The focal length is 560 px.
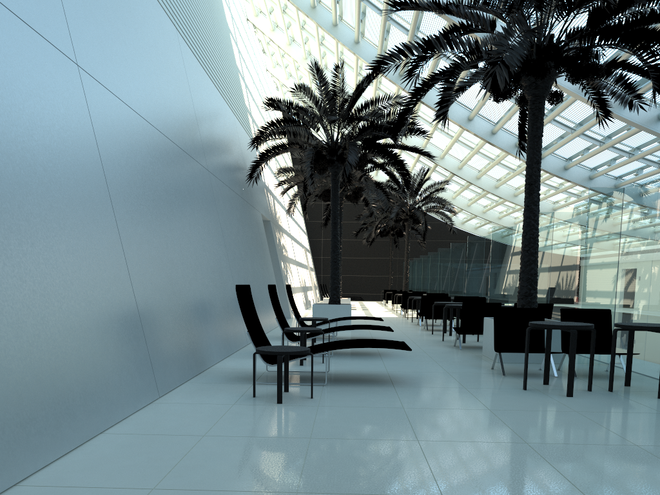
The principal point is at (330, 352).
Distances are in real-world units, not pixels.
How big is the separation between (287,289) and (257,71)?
17987 mm

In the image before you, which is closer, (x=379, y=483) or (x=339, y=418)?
(x=379, y=483)

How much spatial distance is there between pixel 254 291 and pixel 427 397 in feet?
24.7

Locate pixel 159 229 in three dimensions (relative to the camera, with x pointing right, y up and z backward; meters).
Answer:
(-2.06, 1.49, -6.80)

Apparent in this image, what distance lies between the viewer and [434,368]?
796 centimetres

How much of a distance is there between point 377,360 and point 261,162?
7648 millimetres

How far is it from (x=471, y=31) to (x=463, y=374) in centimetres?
567

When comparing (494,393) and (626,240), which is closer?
(494,393)

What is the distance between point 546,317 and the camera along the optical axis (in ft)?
33.7

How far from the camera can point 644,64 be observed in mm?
7370

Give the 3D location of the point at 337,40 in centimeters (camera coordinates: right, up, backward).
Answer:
(26, 1094, -1971)

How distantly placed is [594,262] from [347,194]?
12475 mm

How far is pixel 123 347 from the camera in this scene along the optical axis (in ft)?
16.7

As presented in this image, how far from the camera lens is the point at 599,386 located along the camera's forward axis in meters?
6.74

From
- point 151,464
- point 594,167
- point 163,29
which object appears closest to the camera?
point 151,464

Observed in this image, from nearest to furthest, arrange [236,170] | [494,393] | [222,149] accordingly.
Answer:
1. [494,393]
2. [222,149]
3. [236,170]

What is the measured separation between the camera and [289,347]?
230 inches

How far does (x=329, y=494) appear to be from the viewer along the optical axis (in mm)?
3170

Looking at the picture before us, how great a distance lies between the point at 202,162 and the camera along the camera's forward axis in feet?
32.7

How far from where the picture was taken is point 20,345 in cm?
355

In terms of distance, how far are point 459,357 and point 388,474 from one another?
6078 mm

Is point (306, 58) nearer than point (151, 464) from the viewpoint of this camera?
No

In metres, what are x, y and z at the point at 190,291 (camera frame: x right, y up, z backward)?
(-1.88, 0.82, -7.58)
